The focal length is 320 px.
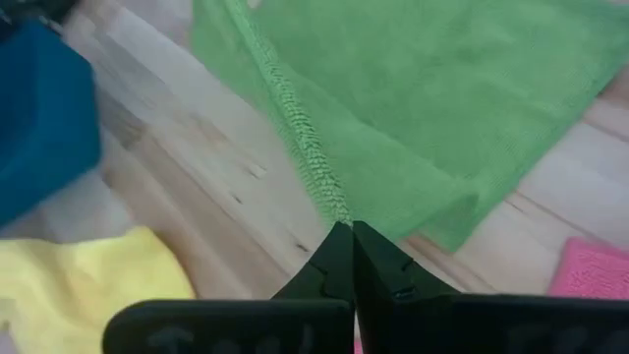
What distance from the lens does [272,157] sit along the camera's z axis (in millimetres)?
286

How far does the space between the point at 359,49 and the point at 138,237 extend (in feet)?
0.85

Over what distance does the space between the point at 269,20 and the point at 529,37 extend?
23.2cm

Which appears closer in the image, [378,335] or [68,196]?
[378,335]

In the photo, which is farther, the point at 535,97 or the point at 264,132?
the point at 264,132

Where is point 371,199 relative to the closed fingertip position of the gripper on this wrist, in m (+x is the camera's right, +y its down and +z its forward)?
(0.030, -0.004, 0.124)

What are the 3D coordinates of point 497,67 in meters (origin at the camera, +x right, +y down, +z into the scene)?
(0.134, -0.082, 0.233)

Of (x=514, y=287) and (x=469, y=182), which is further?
(x=469, y=182)

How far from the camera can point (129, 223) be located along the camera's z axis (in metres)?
0.33

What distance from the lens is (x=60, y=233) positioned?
1.204 ft

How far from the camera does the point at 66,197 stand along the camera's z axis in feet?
1.24

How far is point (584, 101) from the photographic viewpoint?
208 mm

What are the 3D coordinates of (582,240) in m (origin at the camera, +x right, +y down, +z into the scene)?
(0.161, 0.037, 0.191)

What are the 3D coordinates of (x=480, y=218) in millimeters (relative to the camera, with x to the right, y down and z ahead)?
(111, 27, 214)

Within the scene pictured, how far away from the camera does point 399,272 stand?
0.225 ft

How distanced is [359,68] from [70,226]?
36.4 centimetres

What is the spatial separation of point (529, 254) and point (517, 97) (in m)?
0.11

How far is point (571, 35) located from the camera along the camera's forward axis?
0.22 metres

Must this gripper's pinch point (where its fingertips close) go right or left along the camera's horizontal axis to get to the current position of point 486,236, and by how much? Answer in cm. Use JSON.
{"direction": "right", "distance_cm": 10.2}

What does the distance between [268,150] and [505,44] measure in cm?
20.5

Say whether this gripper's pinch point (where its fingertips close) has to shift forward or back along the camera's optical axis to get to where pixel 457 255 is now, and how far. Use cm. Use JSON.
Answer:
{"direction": "forward", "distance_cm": 10.5}

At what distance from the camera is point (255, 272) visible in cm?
26.5

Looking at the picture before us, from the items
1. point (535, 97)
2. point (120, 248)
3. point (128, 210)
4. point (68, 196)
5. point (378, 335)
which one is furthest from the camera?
point (68, 196)

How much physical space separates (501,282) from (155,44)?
430 millimetres

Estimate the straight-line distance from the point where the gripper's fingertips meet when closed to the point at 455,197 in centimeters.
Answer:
14.1

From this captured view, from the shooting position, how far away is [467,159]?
22.5 centimetres

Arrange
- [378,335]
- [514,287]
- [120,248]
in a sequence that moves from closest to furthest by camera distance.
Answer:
[378,335] → [514,287] → [120,248]
